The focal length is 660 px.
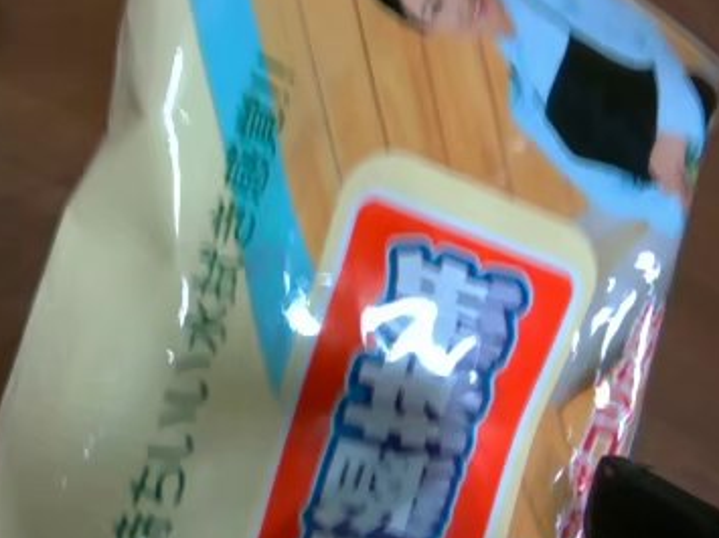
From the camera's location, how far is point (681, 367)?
0.200 metres

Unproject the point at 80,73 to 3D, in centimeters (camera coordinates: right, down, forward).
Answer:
(-4.8, -3.4, 10.7)

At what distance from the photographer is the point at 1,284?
0.099 m

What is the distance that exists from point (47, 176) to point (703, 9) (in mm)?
205

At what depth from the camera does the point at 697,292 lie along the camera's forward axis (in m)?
0.207

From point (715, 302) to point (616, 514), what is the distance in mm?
141

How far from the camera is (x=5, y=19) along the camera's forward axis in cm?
10.0

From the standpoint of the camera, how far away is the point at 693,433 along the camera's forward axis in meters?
0.203

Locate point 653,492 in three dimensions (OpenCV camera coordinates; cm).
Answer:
(3.5, 2.7, 8.6)

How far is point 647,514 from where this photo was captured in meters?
0.086

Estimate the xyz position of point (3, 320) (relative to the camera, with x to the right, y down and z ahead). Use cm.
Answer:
(-5.7, 0.8, 9.9)

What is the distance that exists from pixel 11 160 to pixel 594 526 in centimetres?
10.5

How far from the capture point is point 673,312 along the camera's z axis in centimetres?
20.0

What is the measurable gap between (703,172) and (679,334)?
0.166 feet

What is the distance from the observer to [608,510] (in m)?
0.095

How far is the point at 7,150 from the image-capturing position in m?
0.100
